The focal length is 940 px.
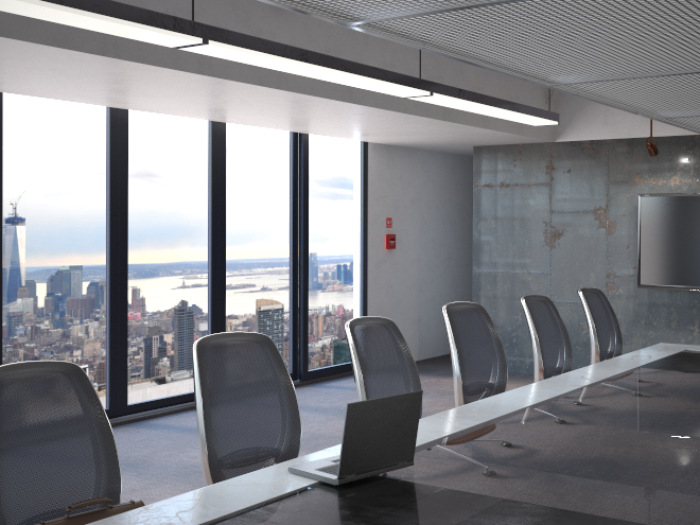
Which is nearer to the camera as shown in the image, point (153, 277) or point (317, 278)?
point (153, 277)

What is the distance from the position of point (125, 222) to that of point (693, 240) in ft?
17.6

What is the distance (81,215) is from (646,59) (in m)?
4.96

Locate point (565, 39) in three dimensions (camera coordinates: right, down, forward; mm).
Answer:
(811, -837, 3476)

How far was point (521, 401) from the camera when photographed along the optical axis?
15.2 feet

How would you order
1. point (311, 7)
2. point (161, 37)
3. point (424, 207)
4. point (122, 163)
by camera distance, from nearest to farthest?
1. point (311, 7)
2. point (161, 37)
3. point (122, 163)
4. point (424, 207)

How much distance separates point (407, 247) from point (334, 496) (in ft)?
27.0

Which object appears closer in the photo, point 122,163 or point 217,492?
point 217,492

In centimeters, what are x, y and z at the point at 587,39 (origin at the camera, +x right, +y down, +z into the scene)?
(89, -84, 347)

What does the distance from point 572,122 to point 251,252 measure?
145 inches

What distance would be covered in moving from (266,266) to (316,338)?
3.46ft

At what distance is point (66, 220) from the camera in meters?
7.39

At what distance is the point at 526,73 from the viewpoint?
4256 millimetres

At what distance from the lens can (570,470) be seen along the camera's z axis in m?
3.33

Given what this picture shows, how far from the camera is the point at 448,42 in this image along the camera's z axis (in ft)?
11.7

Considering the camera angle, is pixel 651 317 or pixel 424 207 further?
pixel 424 207

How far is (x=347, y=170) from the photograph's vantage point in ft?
33.5

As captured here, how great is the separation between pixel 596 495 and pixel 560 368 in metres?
3.16

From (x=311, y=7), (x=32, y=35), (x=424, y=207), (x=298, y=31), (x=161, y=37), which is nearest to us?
(x=311, y=7)

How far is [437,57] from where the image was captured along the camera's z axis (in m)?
8.04

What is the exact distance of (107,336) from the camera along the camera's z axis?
7.74 m

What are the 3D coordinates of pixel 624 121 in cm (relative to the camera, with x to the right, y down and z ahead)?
(284, -146, 958)

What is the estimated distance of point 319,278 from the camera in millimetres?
9861
